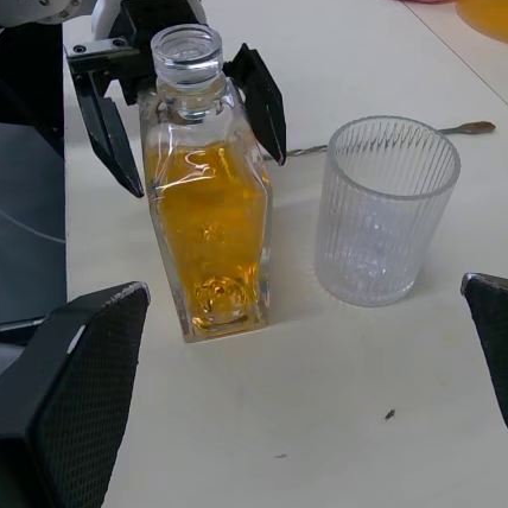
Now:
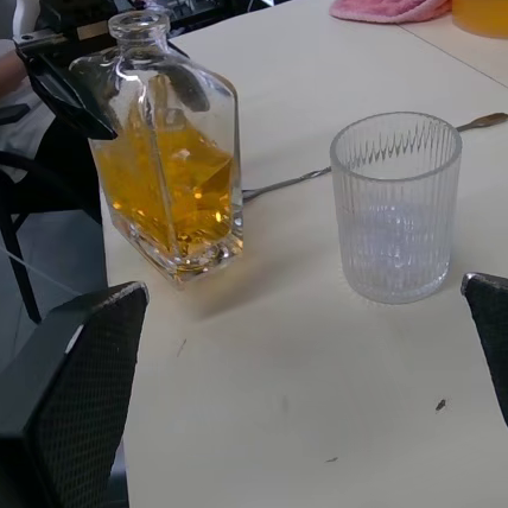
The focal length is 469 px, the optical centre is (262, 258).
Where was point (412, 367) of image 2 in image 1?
[368, 373]
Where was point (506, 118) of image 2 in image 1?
[492, 128]
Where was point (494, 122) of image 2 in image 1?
[480, 131]
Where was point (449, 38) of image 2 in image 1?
[450, 28]
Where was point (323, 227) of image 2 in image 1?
[299, 211]
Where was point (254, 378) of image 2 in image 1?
[211, 362]
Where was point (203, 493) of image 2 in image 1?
[148, 475]
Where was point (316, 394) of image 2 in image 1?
[271, 388]
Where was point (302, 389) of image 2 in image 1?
[258, 381]
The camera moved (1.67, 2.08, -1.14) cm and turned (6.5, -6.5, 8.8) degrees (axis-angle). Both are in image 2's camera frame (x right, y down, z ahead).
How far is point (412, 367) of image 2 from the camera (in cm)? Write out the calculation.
Match in image 1: (368, 373)
Lens distortion: small
Corrected for the turn = (368, 373) rotated by (-6.5, 6.5, -8.8) degrees = (452, 413)
Shift in y = 413 - 367 = 46 px
Pixels from centre = 413 - 258 = 155 px
Depth = (focal length * move down - pixels from centre * move ahead) / shift = (469 * 2.08 - 155 * (-1.14)) / 46 = (975.52 - (-176.7)) / 46 = 1152.22 / 46 = 25.0 cm
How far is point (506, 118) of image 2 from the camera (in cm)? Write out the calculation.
Match in image 1: (492, 128)
Lens distortion: small
Corrected for the turn = (492, 128) rotated by (-6.5, 6.5, -8.8) degrees = (534, 139)
Shift in x = 534 - 506 = 28 px
Pixels from centre = 534 - 262 = 272 px
Depth = (focal length * move right - pixels from centre * move ahead) / shift = (469 * 1.67 - 272 * (-1.14)) / 28 = (783.23 - (-310.08)) / 28 = 1093.31 / 28 = 39.0 cm
